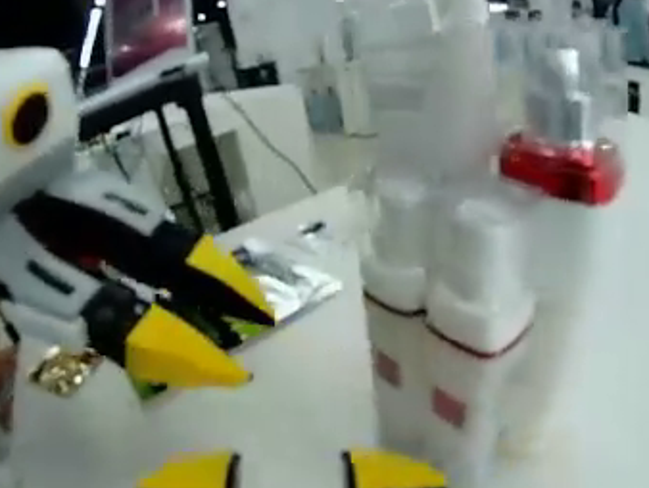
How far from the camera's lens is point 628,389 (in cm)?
16.2

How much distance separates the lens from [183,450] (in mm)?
182

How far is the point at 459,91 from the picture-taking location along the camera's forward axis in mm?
114

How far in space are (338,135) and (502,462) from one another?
3638 mm

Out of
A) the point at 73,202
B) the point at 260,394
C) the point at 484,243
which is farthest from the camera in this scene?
the point at 260,394

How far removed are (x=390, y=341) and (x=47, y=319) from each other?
128 mm

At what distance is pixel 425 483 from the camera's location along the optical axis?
0.085 meters

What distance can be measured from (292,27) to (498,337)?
4.194 m

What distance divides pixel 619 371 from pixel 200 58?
0.504 metres

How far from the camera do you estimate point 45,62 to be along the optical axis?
4.72 inches

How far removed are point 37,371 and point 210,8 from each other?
200.80 inches

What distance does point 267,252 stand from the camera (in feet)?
1.188

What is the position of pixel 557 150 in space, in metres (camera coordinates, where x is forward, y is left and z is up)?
(0.096, -0.064, 0.027)

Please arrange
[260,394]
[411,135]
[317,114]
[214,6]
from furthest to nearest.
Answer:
[214,6] > [317,114] > [260,394] > [411,135]

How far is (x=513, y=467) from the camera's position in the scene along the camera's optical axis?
0.145 m

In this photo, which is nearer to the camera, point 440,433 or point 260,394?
point 440,433

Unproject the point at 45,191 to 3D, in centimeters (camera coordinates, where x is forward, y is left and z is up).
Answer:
(15.5, 12.9, 2.8)

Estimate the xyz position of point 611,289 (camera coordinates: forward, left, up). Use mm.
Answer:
(234, -205, -27)

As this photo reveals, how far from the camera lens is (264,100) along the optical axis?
73.15 inches

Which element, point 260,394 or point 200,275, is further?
point 260,394

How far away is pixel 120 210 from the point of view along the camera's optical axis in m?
0.170

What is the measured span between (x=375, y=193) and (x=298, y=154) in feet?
6.448

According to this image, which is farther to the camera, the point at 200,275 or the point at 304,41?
the point at 304,41
